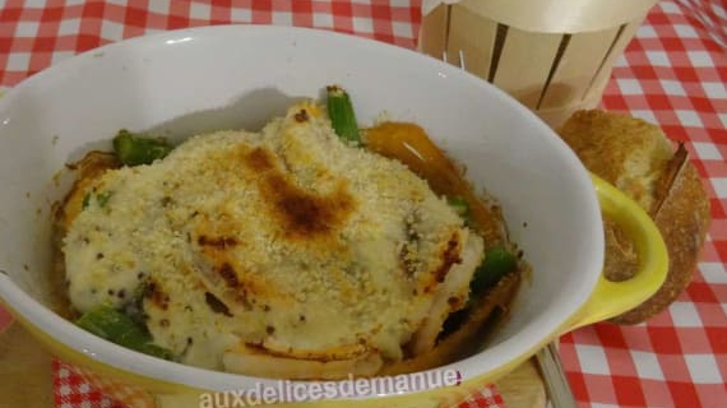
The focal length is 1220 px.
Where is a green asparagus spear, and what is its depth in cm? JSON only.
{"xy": [120, 330], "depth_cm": 36.0}
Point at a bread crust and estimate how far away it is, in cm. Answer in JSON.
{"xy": [651, 189], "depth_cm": 44.3}
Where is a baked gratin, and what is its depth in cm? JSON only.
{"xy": [271, 250], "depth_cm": 37.7}
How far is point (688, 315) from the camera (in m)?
0.47
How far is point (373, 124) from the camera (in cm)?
44.2
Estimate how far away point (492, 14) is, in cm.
46.7
